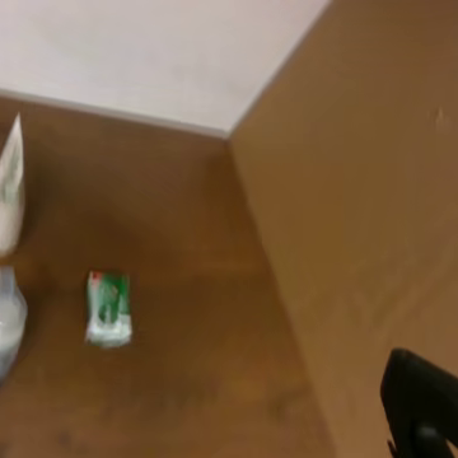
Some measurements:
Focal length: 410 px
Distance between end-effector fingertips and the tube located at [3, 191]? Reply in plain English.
14.9 inches from the fingertips.
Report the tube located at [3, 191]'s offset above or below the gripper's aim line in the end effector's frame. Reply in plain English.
Go 2.8 inches down.
